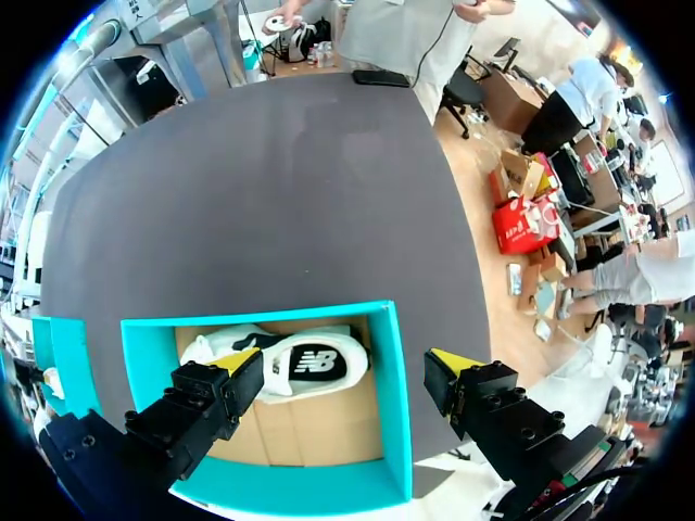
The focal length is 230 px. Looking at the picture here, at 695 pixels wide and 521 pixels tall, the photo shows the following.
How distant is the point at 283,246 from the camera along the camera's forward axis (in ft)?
1.250

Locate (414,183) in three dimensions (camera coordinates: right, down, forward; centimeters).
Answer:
(13.8, -16.4, 42.7)

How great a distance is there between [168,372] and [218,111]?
0.628 meters

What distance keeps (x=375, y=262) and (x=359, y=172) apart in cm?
18.2

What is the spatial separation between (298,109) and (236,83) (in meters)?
0.673

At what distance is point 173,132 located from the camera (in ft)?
1.395

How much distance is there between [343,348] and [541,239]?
56.14 inches

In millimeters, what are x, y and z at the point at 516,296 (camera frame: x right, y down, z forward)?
(1134, 207, 1212)

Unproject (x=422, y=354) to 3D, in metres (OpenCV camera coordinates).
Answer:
(0.133, 0.153, 0.360)

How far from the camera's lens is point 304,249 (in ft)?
1.256

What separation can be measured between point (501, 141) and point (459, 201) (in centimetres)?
186.1

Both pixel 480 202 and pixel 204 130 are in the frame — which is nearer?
pixel 204 130

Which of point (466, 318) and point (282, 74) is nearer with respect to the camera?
point (466, 318)

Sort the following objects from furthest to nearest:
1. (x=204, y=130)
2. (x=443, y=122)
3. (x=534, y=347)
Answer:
(x=443, y=122) → (x=534, y=347) → (x=204, y=130)

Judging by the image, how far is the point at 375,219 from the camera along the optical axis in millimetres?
403

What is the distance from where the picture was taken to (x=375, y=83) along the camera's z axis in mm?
487

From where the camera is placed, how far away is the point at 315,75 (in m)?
0.491

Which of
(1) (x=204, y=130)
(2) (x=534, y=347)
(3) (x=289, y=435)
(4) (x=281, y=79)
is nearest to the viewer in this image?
(3) (x=289, y=435)

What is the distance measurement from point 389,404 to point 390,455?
0.112m

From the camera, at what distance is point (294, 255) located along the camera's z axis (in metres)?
0.379

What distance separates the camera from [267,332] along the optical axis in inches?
13.60

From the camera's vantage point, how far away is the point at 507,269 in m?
1.244

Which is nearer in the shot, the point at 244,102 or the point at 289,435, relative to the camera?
the point at 289,435
